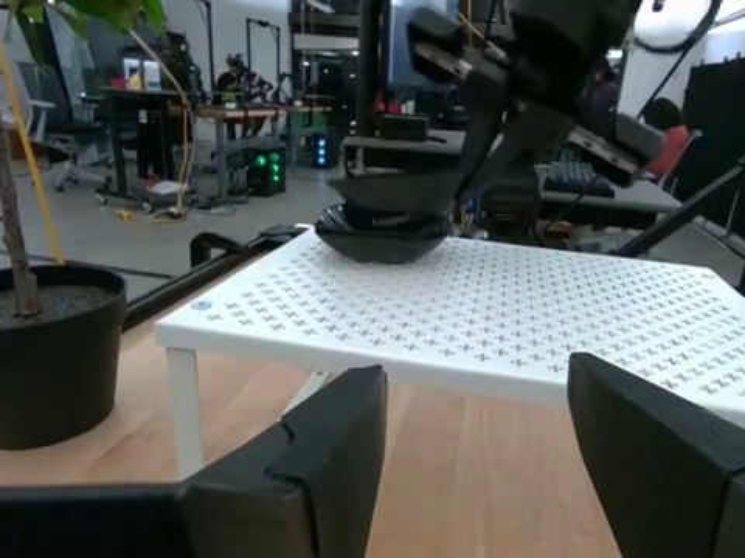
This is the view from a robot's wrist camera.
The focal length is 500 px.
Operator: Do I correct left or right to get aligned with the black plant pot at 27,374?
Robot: left
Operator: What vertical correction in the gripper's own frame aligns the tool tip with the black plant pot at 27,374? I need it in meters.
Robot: down by 0.106m
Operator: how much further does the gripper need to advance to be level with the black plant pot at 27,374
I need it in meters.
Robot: 0.179m
